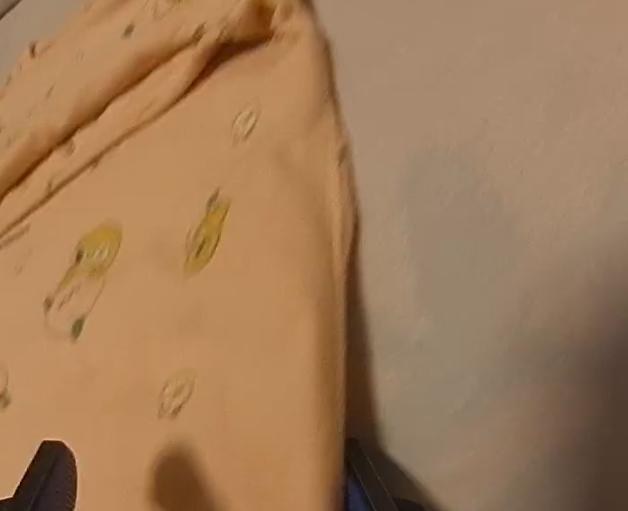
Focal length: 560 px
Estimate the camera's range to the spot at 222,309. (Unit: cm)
14 centimetres
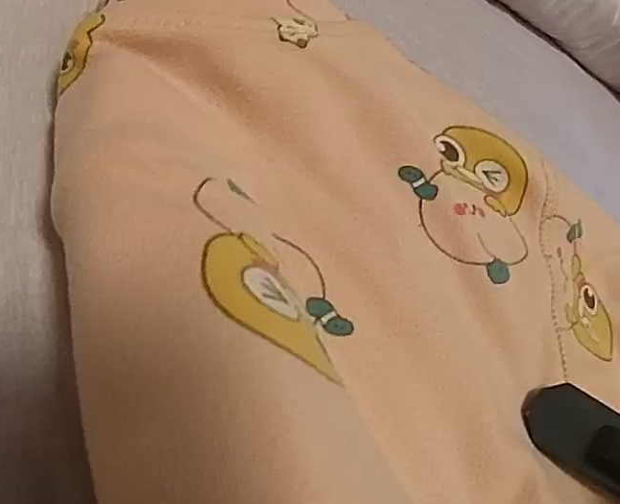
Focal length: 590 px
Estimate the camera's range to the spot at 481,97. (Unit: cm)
28 centimetres
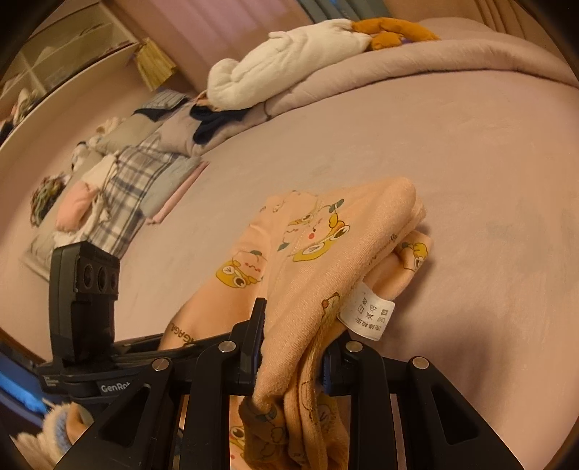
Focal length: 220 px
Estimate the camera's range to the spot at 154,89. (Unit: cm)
114 centimetres
